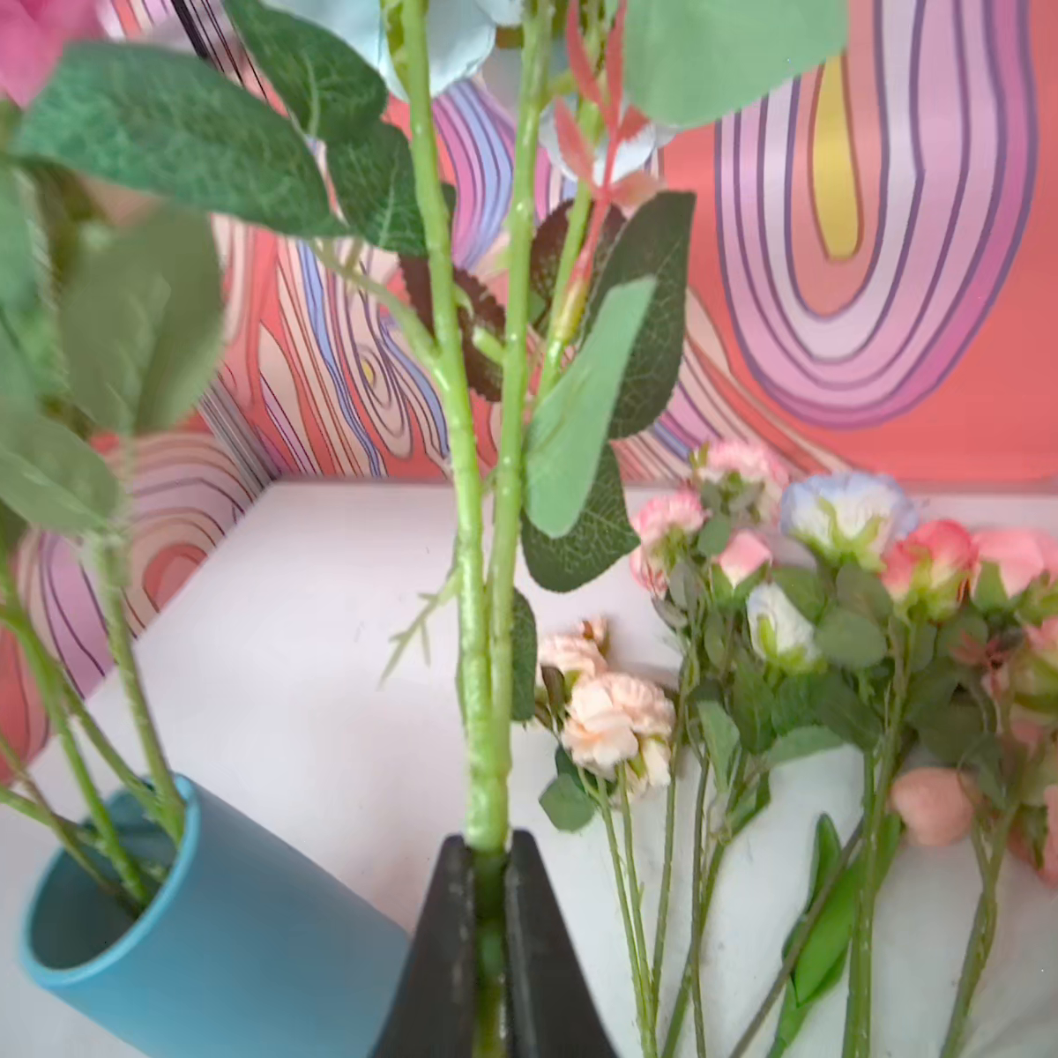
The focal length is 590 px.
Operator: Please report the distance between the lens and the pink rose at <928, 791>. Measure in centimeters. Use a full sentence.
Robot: In camera coordinates, the pink rose at <928, 791> has a depth of 32.1 centimeters.
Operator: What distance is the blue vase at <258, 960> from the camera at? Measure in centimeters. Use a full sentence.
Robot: The camera sees the blue vase at <258, 960> at a depth of 23.6 centimeters.
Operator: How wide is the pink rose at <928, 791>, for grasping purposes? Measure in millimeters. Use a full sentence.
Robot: The pink rose at <928, 791> is roughly 36 millimeters across.
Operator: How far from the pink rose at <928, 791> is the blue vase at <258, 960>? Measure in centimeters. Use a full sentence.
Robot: Measured in 3D, the distance from the blue vase at <258, 960> to the pink rose at <928, 791> is 34.3 centimeters.
